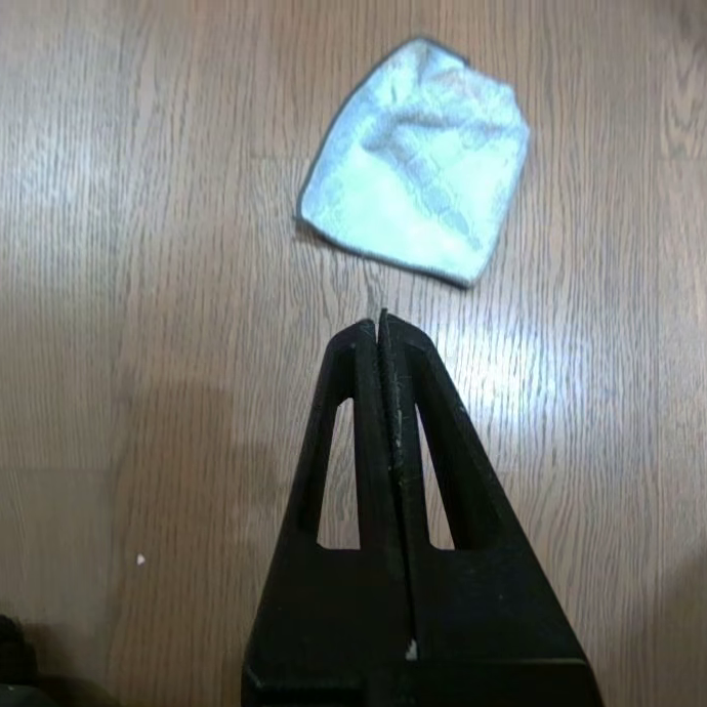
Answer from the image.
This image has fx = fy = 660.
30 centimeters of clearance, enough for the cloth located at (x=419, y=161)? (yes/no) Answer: Yes
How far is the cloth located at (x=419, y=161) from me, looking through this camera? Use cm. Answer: About 59.2 centimeters
